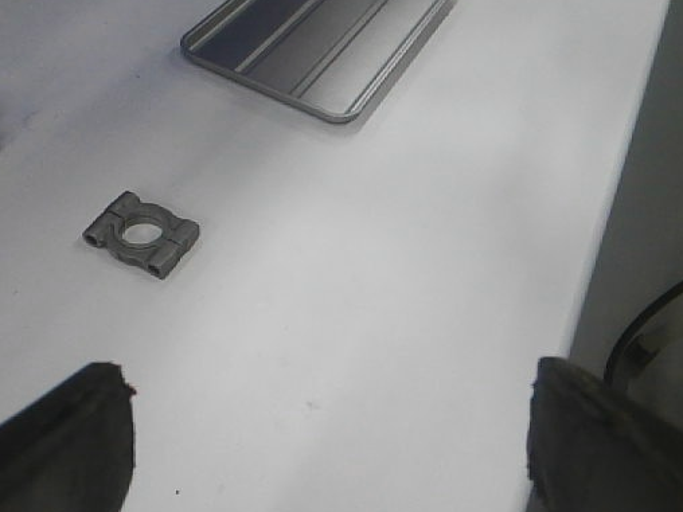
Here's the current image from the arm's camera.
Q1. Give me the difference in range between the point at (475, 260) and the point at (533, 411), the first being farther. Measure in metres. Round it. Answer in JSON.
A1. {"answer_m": 0.29}

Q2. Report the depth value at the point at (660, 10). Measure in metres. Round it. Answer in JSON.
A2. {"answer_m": 0.63}

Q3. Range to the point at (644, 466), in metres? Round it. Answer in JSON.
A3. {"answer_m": 0.08}

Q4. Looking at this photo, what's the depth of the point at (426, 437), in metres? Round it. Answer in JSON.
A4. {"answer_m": 0.33}

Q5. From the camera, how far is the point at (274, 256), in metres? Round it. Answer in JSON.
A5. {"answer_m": 0.39}

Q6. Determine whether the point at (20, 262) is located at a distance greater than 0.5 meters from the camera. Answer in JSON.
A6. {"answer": false}

